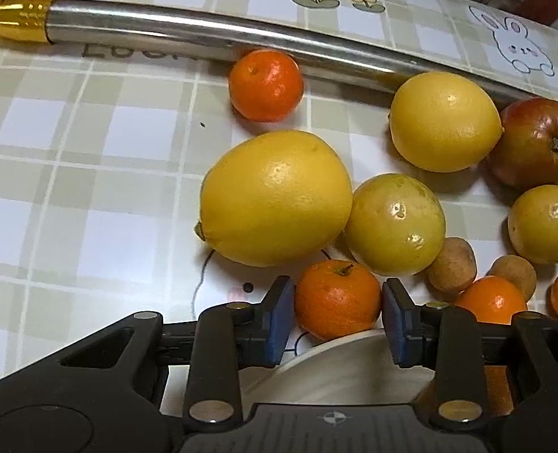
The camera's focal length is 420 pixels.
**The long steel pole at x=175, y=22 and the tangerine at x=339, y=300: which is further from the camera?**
The long steel pole sits farther back.

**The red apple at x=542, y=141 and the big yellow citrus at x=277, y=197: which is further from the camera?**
The red apple sits farther back.

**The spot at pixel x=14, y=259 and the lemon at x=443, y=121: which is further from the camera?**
The lemon at x=443, y=121 sits farther back.

